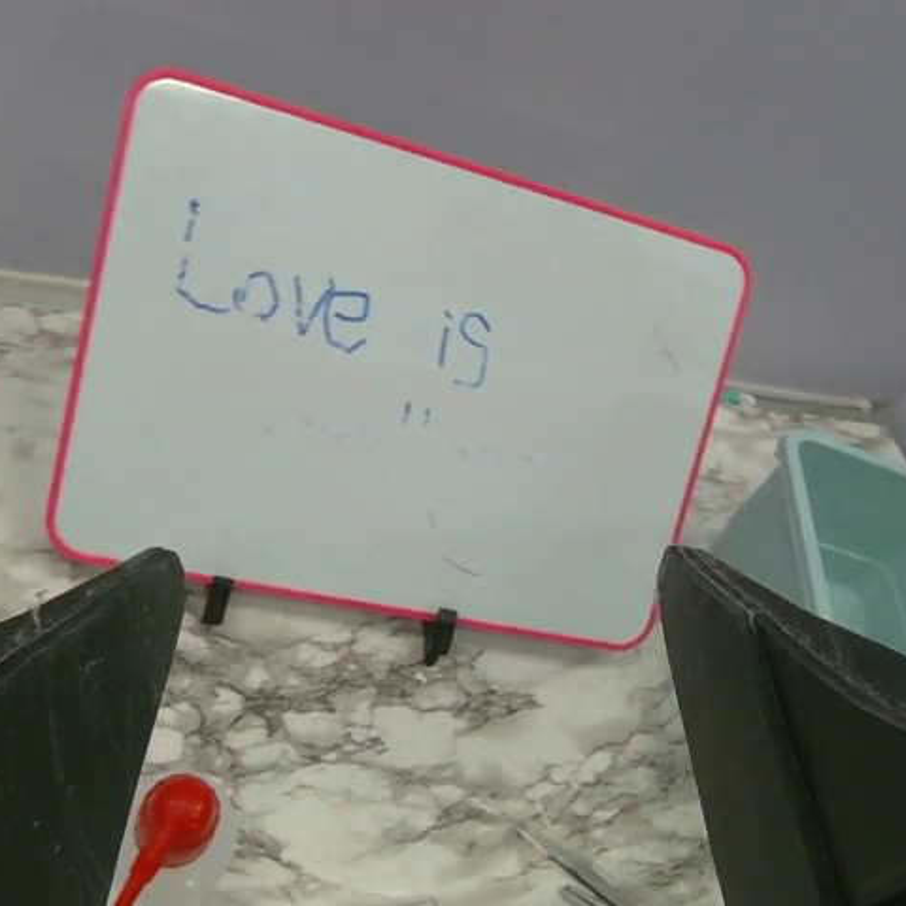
[request] Which way along the image's horizontal axis does the teal bin at 859,536 need to go to meet the whiteboard at 399,369? Reply with left or right.
[reply] left
[request] Is the whiteboard at 399,369 more than 22 cm wide from edge to edge? Yes or no?
[reply] yes
[request] Using the whiteboard at 399,369 as the anchor, which vertical direction in the image is the teal bin at 859,536? Answer up or down.
[reply] down
